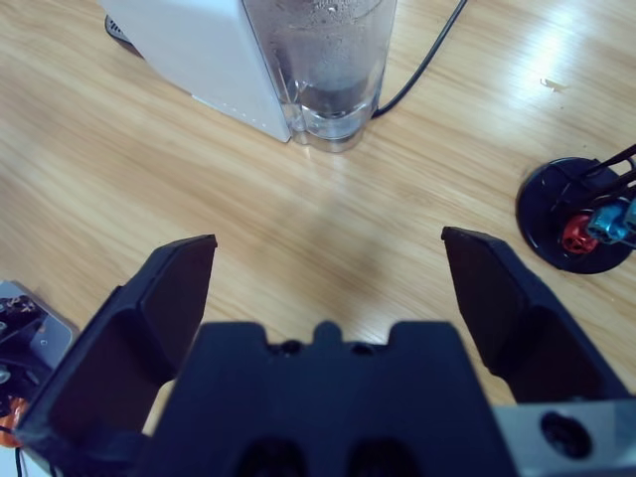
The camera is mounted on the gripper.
Am I right that point 339,24 is closer to the camera than point 495,49, or not?
yes
Work out whether point 512,271 or point 118,72 is the more distant one.
Point 118,72 is the more distant one.
how far away is point 188,183 from point 118,72
About 17.5 centimeters apart.
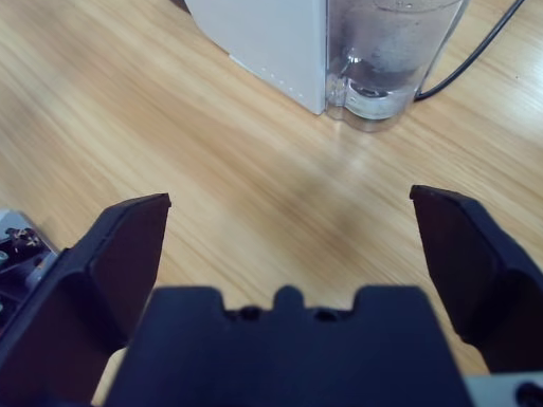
Am I right that point 229,121 is closer to the camera than point 318,258, or not?
no
Work out whether point 385,217 or point 304,1 is the more distant one.
Point 385,217 is the more distant one.
how far away is point 385,217 from point 304,1
About 18.4 centimeters apart.
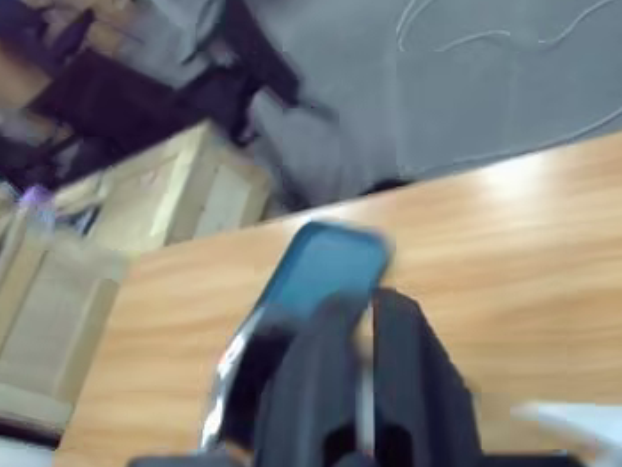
Am I right that point 23,164 is closer to the camera than point 196,192, or not?
no
Work out whether point 283,13 or point 446,29 is the more distant one.
Point 283,13 is the more distant one.
how far away is point 196,192 from point 23,164
About 136.2 centimeters apart.
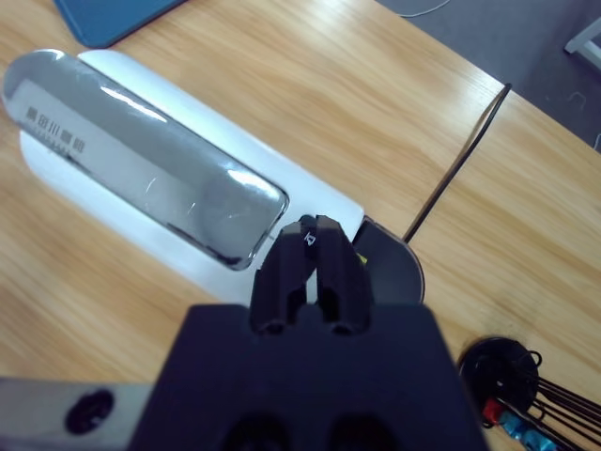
Am I right that point 108,137 is closer to the camera than point 374,200, or not?
yes
how far away is point 390,133 from point 67,291
About 47.0 centimeters apart.
